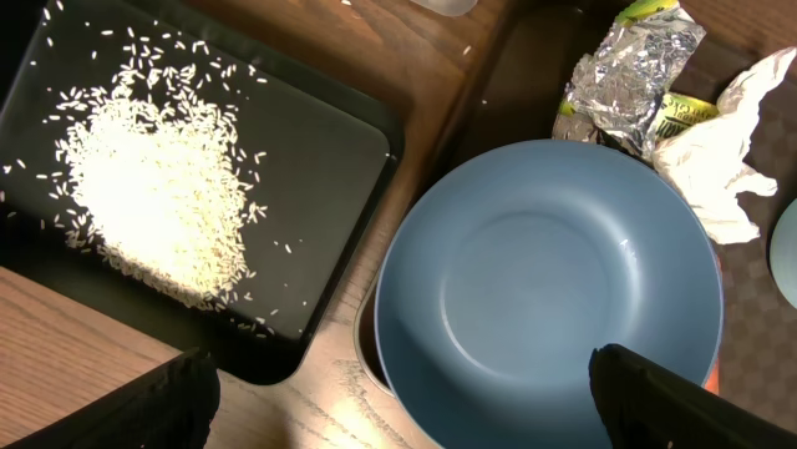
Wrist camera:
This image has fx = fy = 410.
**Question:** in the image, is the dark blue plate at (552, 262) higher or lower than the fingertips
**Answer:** In the image, the dark blue plate at (552, 262) appears higher than the fingertips.

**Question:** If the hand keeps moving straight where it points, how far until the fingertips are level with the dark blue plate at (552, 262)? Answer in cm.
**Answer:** The remaining forward travel before the fingers are even with the dark blue plate at (552, 262) is 16.7 cm.

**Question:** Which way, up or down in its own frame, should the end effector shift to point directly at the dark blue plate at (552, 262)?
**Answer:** In the tool frame, the vertical direction toward the dark blue plate at (552, 262) is down.

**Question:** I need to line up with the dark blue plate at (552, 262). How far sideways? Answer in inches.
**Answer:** The horizontal offset in the image from the tool tip to the dark blue plate at (552, 262) is 4.1 in to the right.

